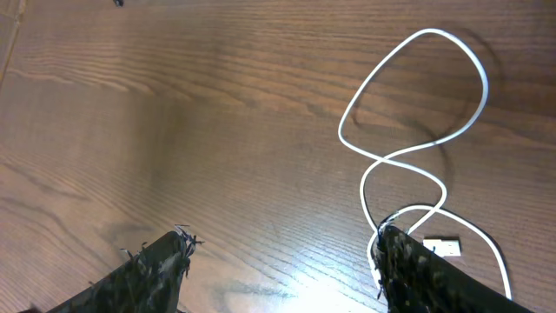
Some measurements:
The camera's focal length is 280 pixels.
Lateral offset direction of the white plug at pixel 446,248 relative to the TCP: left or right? right
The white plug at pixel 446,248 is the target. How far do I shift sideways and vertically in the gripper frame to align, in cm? right: 14.1 centimetres, down: 9.4 centimetres
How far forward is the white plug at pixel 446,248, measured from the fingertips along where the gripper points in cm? roughly 10.7 centimetres
